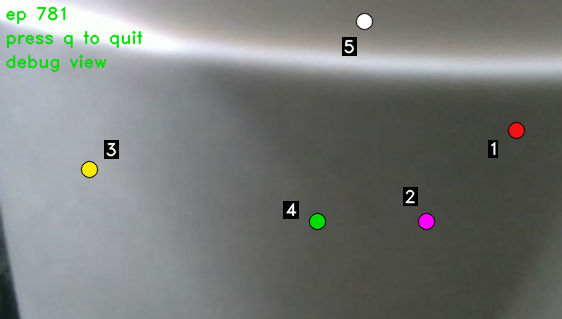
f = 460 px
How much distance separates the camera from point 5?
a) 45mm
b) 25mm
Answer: a) 45mm
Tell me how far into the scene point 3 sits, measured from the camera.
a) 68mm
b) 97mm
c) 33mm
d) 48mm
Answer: d) 48mm
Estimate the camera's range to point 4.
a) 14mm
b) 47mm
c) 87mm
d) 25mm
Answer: b) 47mm
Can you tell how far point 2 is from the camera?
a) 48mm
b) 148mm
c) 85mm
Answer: a) 48mm
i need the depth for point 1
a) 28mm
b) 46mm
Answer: b) 46mm
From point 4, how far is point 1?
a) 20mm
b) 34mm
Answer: a) 20mm
